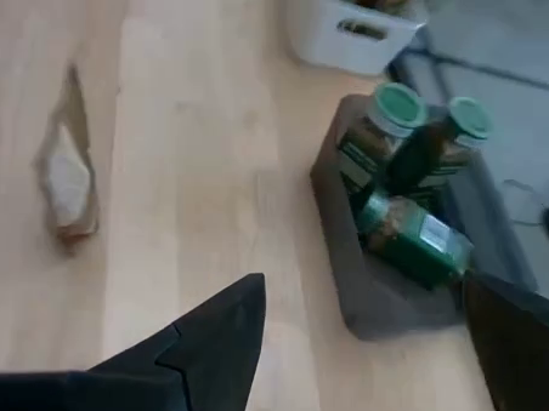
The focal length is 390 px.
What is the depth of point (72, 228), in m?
0.24
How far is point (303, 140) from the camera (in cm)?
39.0
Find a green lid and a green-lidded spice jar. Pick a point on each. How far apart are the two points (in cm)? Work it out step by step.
Green lid: pixel (467, 110), depth ≈ 32.3 cm
Green-lidded spice jar: pixel (423, 247), depth ≈ 32.5 cm
Offset across the image ≈ 11.9 cm
Depth offset = 32.5 - 32.3 = 0.2 cm
Total distance = √(offset across the image² + depth offset²) = √(11.9² + 0.2²) = 11.9 cm
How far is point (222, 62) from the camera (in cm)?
39.4
